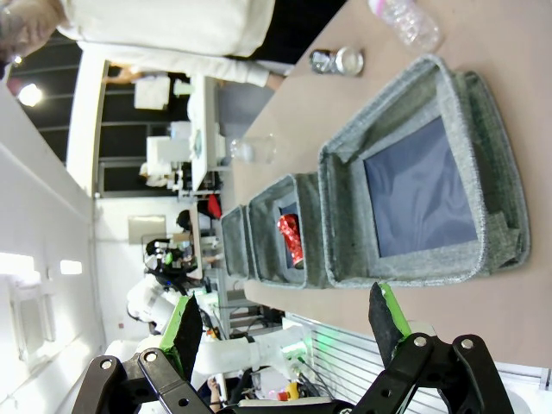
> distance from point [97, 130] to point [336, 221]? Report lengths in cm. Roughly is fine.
582 cm
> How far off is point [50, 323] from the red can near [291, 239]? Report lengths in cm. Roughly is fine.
327 cm
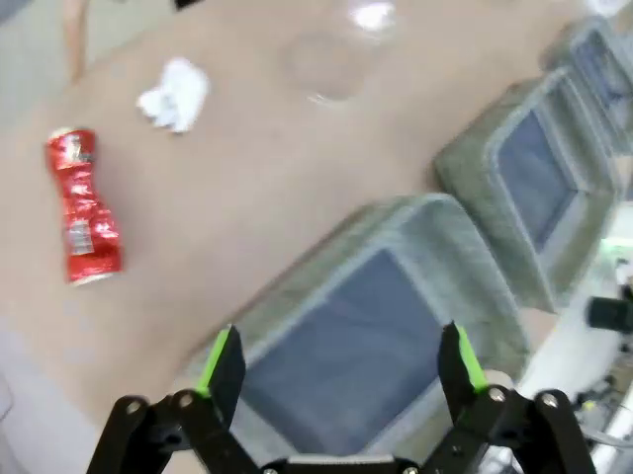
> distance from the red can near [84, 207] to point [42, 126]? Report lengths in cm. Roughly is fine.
12 cm
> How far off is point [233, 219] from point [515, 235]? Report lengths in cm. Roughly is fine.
27 cm
